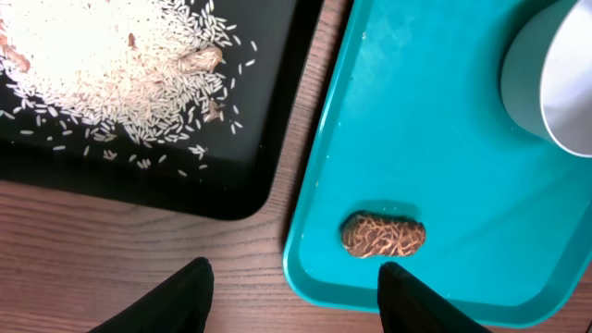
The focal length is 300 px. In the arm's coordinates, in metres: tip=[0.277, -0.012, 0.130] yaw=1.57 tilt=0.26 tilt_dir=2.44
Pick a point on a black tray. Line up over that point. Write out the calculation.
Black tray: pixel (223, 192)
Spot straight below the gripper: (265, 170)
Error right in the image: about -0.031 m
Error up in the image: about -0.019 m
Image right, in the arm's axes = (cos(yaw), sin(yaw)) = (cos(1.57), sin(1.57)) = (0.001, 1.000)
Image up, in the arm's axes = (-sin(yaw), cos(yaw)) = (-1.000, 0.001)
Move = error right * image right + error up * image up = -0.031 * (0.001, 1.000) + (-0.019) * (-1.000, 0.001) = (0.019, -0.031) m
New position = tip + move = (0.277, -0.012) + (0.019, -0.031) = (0.296, -0.043) m
Length of the move = sqrt(0.019^2 + (-0.031)^2) = 0.036 m
Lined up already (within 0.02 m)? 0.036 >= 0.02, so no
